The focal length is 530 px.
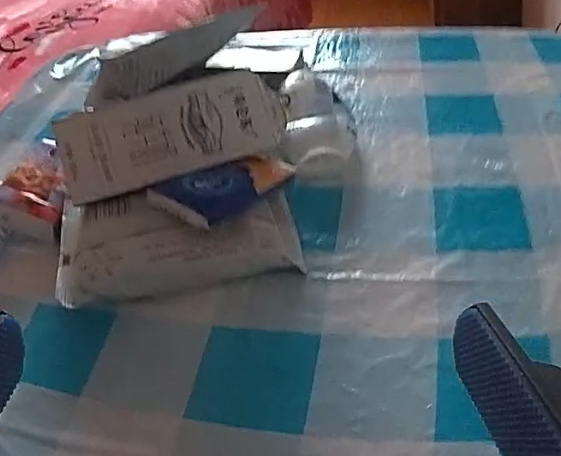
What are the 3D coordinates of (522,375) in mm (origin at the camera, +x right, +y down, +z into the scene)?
(44, 28, 87)

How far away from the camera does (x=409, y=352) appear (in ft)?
0.802

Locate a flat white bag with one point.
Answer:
(171, 250)

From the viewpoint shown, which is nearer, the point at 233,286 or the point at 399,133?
the point at 233,286

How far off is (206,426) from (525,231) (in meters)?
0.203

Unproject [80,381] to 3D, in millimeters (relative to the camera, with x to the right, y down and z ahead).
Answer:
(-101, 82, 253)

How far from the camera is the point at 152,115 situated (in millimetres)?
304

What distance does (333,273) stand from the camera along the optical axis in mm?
288

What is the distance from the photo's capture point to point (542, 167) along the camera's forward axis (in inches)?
12.62

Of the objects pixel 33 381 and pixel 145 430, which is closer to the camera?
pixel 145 430

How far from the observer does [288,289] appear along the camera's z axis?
0.284 meters

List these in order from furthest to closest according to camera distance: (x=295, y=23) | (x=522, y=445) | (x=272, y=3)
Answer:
(x=295, y=23), (x=272, y=3), (x=522, y=445)

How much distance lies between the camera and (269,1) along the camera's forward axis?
1415mm

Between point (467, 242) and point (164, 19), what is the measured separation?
82.7 cm

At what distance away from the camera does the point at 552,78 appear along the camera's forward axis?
0.396 meters

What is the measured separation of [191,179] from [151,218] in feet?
0.108

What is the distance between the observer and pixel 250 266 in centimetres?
28.5

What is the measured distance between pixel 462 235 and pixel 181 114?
0.180m
